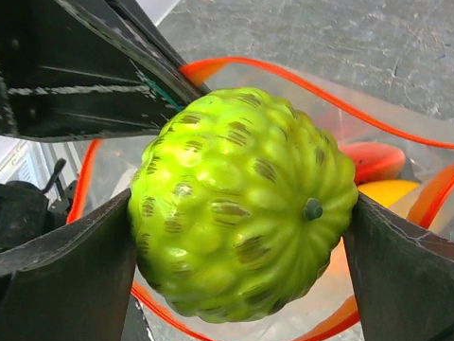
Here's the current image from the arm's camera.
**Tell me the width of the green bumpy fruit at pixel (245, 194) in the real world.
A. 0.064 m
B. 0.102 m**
A

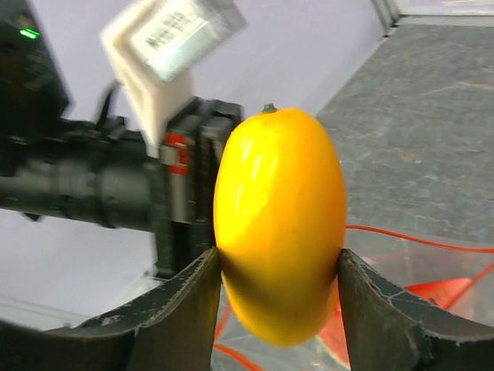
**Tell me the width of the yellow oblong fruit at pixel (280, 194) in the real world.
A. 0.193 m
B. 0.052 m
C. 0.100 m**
B

